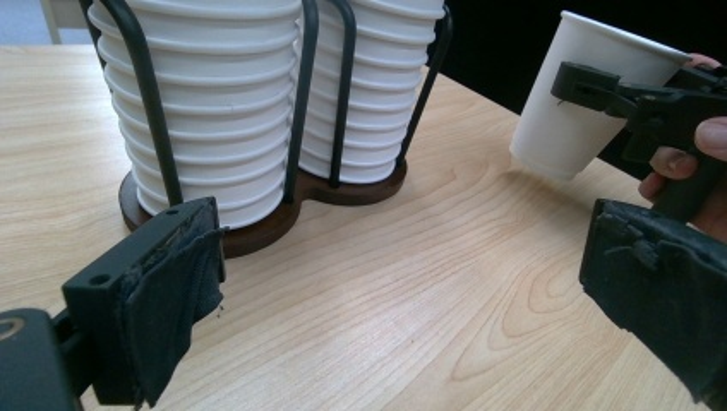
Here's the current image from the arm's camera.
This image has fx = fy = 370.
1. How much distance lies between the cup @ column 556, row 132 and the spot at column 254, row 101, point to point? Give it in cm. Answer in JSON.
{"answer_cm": 23.0}
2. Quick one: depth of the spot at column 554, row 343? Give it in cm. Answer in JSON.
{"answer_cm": 20.4}
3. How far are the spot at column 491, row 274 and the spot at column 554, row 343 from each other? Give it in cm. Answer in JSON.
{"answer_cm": 5.2}
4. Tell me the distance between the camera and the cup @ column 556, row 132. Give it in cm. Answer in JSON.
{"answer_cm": 28.4}
